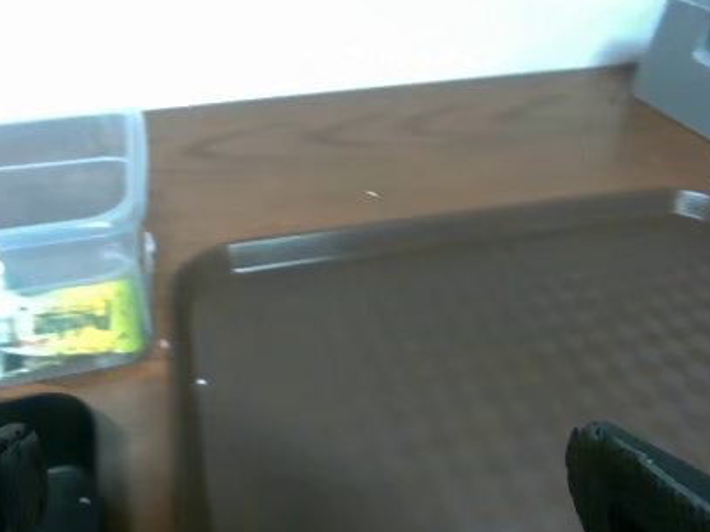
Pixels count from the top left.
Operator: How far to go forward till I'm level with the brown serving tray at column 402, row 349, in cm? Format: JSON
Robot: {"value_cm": 19}
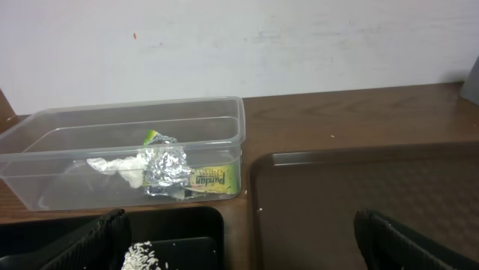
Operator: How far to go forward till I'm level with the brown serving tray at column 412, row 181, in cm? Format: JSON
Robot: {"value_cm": 20}
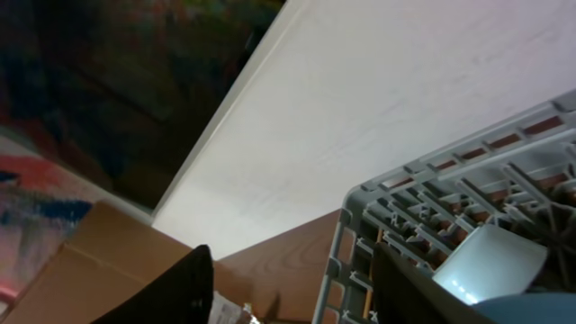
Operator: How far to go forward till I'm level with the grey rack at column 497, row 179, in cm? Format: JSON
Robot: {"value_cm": 27}
